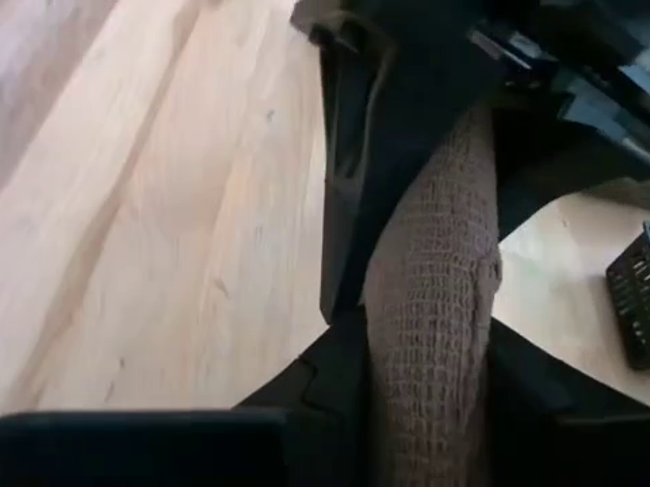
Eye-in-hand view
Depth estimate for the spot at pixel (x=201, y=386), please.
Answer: 0.196m
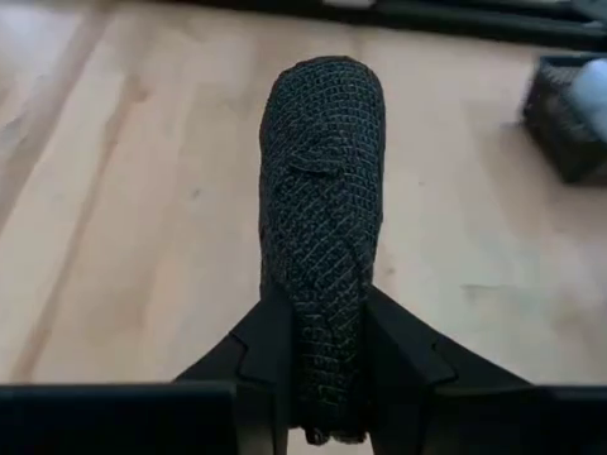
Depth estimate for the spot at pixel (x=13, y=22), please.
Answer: 0.347m
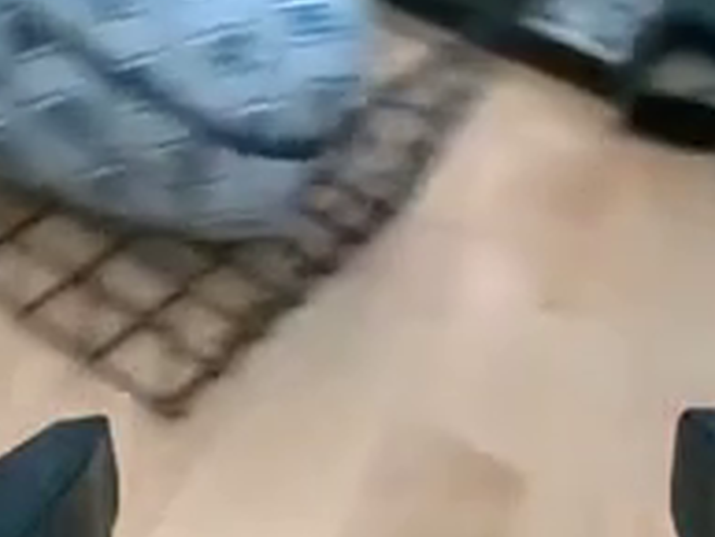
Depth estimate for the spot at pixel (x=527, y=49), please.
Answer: 0.622m
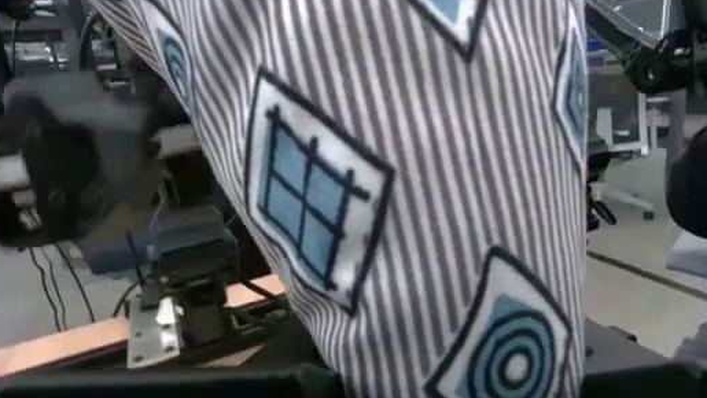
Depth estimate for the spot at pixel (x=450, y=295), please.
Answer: 0.054m
